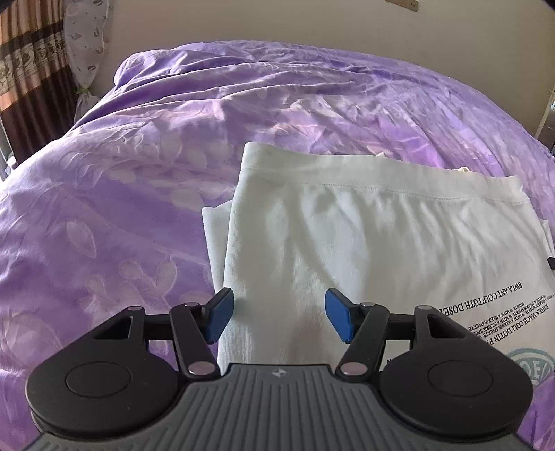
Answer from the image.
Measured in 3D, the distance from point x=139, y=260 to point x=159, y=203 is 62mm.
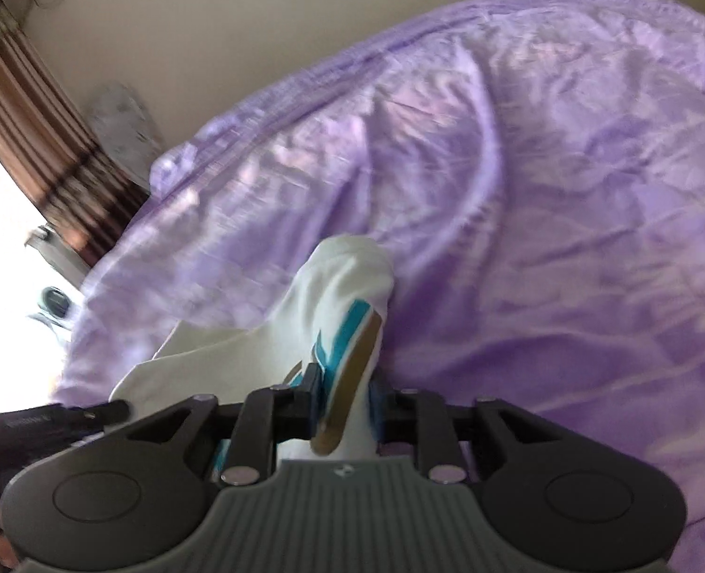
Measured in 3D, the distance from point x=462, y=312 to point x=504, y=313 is 28mm.
